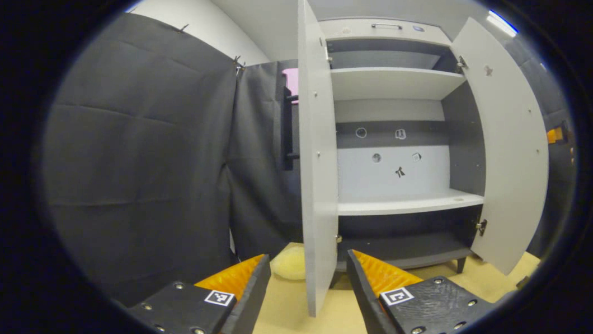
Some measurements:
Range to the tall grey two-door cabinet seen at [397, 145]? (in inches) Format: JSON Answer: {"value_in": 25.9}
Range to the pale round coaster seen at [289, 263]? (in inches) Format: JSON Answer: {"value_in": 22.8}
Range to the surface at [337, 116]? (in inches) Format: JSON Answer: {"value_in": 29.0}
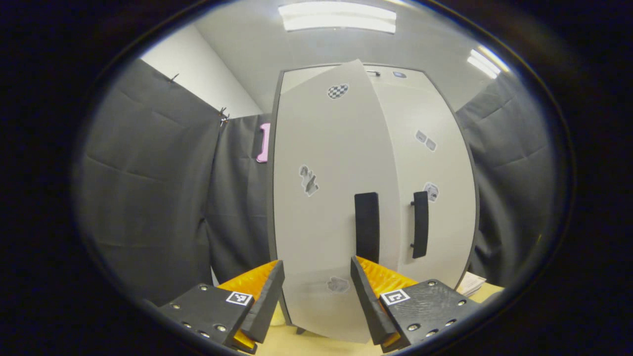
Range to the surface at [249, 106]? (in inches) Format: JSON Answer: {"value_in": 82.8}
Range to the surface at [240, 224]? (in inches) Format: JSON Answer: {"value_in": 34.0}
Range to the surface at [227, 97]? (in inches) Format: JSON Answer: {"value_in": 59.8}
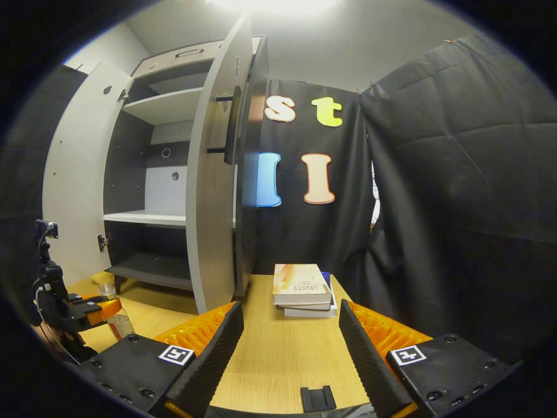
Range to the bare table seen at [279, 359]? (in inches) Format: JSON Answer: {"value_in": 12.9}
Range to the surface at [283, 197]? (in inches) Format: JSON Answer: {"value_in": 37.1}
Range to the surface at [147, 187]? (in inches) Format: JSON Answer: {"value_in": 29.3}
